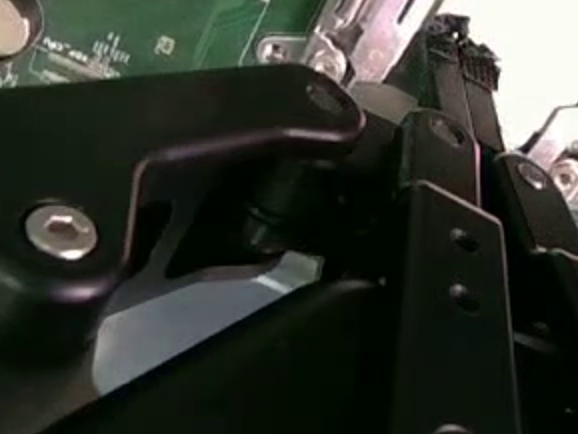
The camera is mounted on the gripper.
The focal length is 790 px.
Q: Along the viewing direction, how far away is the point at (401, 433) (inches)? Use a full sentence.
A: The camera sees the point at (401, 433) at a depth of 2.6 inches.
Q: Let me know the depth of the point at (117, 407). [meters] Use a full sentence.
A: The point at (117, 407) sits 0.069 meters from the camera.
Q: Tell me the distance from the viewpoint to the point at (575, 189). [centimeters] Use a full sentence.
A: In this image, the depth of the point at (575, 189) is roughly 20.5 centimeters.
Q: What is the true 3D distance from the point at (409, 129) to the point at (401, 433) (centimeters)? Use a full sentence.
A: The estimated distance from the point at (401, 433) to the point at (409, 129) is 6.1 centimeters.
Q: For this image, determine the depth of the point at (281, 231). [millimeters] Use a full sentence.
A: From the lens, the point at (281, 231) is about 111 millimeters away.
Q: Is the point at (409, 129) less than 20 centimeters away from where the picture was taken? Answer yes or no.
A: Yes.
